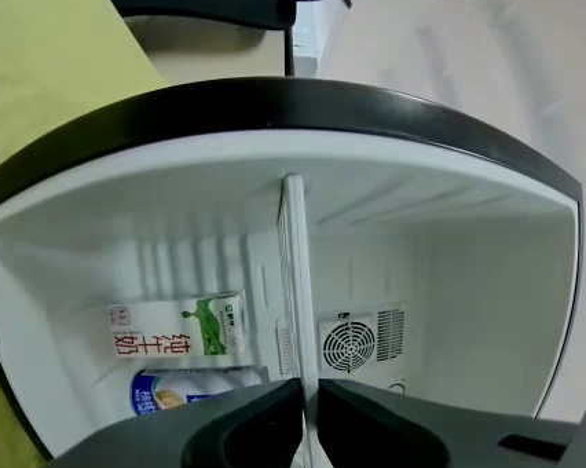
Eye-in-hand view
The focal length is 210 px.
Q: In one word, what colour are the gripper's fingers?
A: Black
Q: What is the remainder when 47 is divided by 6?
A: The remainder is 5
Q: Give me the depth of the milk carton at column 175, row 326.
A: About 14.3 cm
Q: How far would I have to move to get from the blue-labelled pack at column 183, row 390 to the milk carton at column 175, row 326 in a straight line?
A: About 5.8 cm
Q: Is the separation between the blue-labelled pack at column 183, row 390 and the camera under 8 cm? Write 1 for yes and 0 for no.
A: 0
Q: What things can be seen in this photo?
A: A white compartment with a divider and a round vent, a white and green carton with red writing, a blue-labelled item, and dark gripper fingers.
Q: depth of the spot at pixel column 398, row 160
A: About 6.9 cm
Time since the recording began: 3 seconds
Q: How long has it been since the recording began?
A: It has been 3 seconds since the recording began.
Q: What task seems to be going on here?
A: The gripper seems to be reaching into a small fridge-like box to put in or take out items.
